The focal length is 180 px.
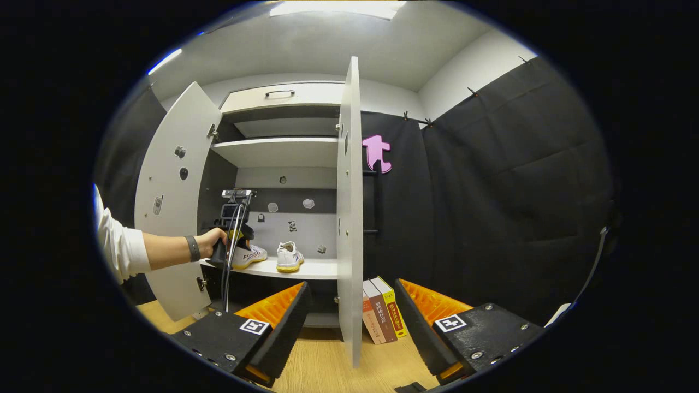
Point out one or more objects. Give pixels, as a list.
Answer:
- wooden floor (327, 366)

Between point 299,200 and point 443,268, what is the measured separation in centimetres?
85.5

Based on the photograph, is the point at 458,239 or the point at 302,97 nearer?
the point at 302,97

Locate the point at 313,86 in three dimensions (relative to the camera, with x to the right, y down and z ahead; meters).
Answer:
(-0.139, -0.482, 0.509)

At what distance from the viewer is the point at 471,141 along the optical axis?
0.709 m

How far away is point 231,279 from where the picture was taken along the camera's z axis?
0.584m

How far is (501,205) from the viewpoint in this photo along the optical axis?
0.560 meters

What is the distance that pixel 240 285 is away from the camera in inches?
23.64

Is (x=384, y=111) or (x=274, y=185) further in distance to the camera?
(x=384, y=111)

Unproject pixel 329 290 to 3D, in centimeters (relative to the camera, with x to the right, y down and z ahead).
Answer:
(-9.2, 44.2, 66.3)

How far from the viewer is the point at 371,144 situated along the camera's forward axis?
3.162ft

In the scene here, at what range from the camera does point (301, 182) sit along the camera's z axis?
76.9 cm

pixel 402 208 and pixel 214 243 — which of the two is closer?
pixel 214 243

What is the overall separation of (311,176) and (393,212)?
0.473 meters

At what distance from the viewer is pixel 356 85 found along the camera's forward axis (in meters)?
0.263

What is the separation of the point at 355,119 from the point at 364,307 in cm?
52.9

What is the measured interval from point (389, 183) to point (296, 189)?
1.615 ft

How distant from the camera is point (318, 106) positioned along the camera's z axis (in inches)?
19.94
